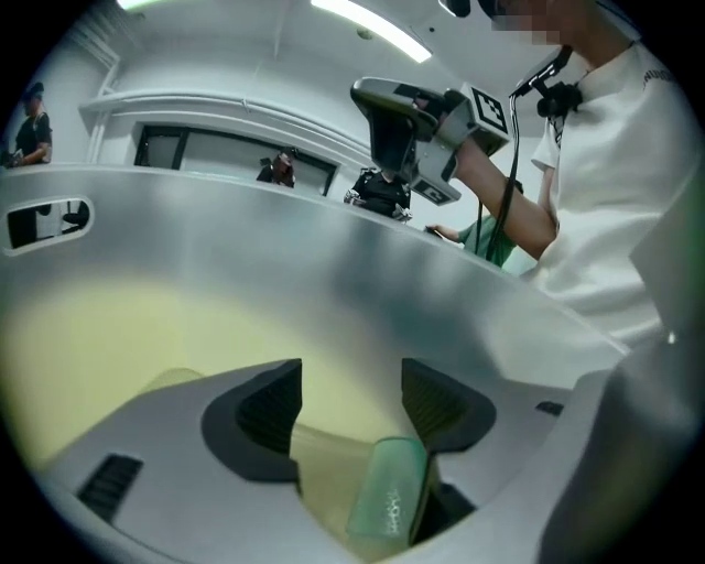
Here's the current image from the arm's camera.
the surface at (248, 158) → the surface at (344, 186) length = 1.55 m
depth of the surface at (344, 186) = 2.52 m
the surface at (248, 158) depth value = 1.85 m
